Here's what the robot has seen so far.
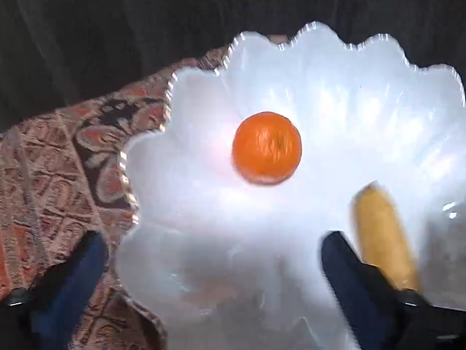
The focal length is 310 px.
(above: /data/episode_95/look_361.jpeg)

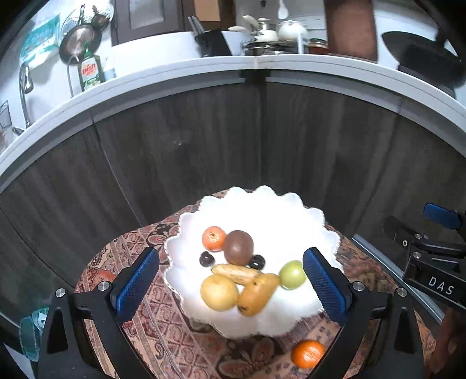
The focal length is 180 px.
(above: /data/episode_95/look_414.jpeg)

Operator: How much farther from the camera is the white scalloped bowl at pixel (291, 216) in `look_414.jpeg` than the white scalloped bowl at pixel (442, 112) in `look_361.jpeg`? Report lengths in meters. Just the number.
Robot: 0.135
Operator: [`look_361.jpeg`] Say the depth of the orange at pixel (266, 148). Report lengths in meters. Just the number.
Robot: 0.191
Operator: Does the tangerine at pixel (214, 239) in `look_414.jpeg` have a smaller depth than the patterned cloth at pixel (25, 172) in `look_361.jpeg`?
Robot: no
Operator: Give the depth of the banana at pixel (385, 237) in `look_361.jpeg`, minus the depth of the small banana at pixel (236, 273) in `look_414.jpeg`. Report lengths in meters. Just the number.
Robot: -0.092
